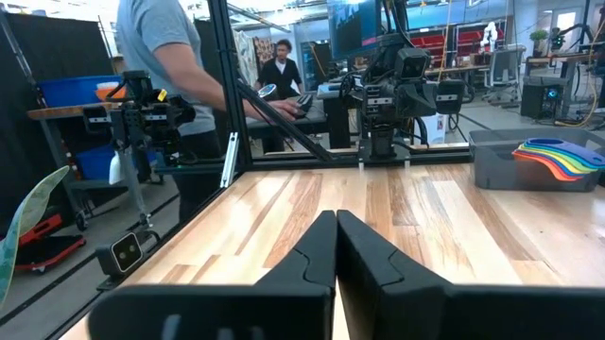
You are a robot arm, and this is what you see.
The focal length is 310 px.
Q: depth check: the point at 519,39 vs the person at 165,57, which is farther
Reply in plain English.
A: The point at 519,39 is the farther one.
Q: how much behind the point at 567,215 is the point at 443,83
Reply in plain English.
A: By about 12.6 cm.
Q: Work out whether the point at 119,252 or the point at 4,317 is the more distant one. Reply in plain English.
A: Probably the point at 4,317.
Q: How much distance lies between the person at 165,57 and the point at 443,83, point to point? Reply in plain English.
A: Just about 72.5 cm.
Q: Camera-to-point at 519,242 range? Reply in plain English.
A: 40.0 cm or so.
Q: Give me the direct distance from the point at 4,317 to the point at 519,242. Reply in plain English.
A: It's about 213.1 cm.
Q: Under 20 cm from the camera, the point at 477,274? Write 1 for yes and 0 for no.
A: 0
